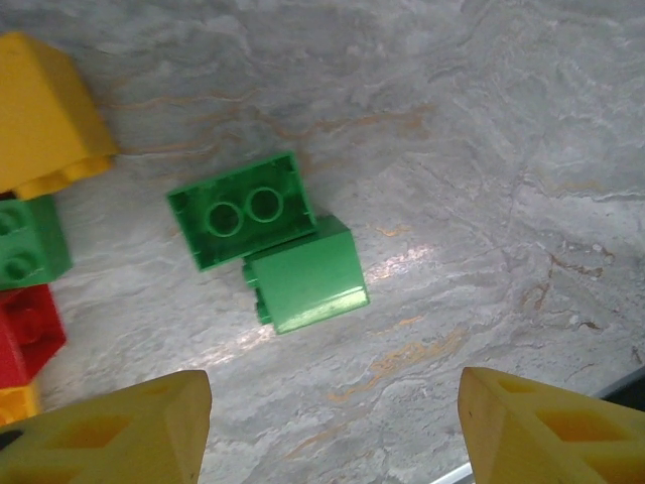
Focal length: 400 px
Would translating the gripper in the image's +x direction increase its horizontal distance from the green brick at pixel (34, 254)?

yes

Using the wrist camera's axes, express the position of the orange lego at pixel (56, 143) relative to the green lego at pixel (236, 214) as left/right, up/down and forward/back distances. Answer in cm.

5.0 centimetres to the left, 2.0 centimetres up, 2.8 centimetres back

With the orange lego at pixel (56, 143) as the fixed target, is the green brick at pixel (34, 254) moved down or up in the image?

up

